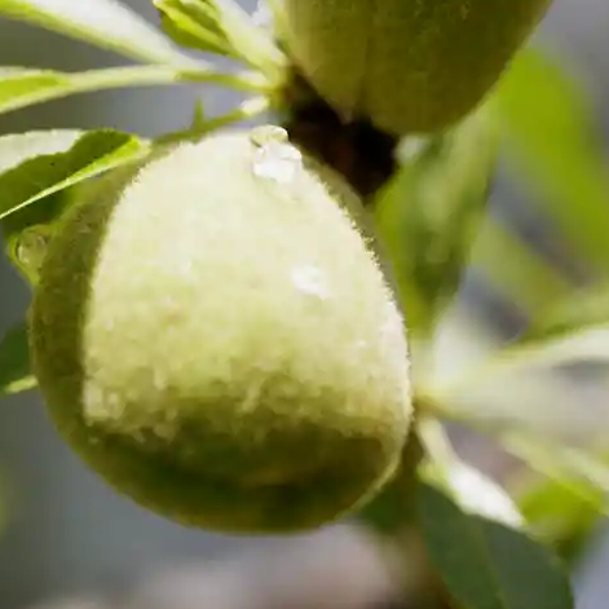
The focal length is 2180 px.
**Please report the distance between the lens and the unripe almond seen at (224, 339). Round it.**
15cm

**Guess how far the spot at pixel (437, 107) is from the lens. Round it.**
17cm

**Can you tell how far the spot at pixel (507, 32) is from the camera? Round it.**
16cm

**Tell me how far into the scene the spot at pixel (335, 398) sits, measured from the camera. Round it.**
16cm

